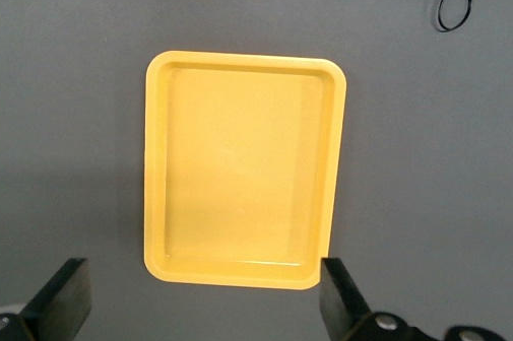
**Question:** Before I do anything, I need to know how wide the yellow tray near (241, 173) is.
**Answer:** 26.6 centimetres, roughly.

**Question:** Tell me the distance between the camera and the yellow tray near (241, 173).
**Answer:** I'd say 57.1 centimetres.

